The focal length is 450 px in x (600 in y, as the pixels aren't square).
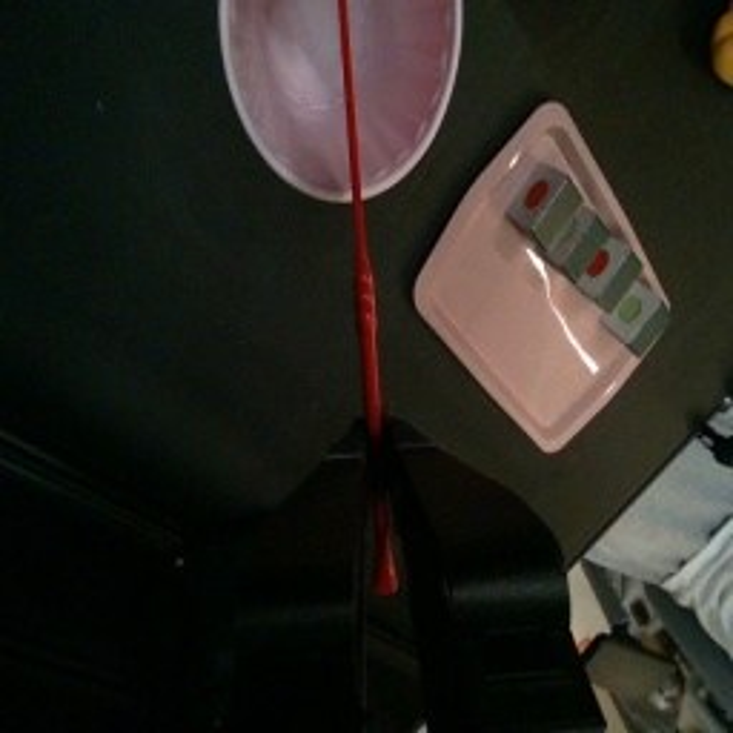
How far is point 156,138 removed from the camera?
0.275 meters

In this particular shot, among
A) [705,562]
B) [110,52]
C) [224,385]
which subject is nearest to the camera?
[110,52]

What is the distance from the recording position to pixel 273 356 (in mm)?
349

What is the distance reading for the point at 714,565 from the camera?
68.3 centimetres

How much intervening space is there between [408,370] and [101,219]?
0.237m

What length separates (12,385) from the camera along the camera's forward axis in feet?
1.037

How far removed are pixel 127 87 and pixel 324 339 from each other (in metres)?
0.177

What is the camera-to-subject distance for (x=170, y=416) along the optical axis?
352 mm

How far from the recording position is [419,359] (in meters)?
0.376

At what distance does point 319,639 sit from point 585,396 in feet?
1.354

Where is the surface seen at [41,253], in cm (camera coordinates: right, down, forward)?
(-21.2, -5.7, 28.8)

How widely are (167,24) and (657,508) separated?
28.50 inches

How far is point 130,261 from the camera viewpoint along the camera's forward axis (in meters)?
0.301

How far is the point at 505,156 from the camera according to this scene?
0.315m

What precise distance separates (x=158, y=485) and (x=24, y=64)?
0.779 feet

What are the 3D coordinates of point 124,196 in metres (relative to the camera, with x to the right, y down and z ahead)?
(-0.156, -0.084, 0.284)

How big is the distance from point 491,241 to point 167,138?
23.2 centimetres

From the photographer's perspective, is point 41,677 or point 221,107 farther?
point 41,677

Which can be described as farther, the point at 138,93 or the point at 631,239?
the point at 631,239

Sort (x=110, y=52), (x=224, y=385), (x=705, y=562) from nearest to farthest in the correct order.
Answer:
(x=110, y=52), (x=224, y=385), (x=705, y=562)

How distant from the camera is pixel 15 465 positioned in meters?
0.326

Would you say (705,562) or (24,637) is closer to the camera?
(24,637)

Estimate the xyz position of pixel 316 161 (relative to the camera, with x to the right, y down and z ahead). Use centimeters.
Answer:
(-2.6, -7.9, 22.5)
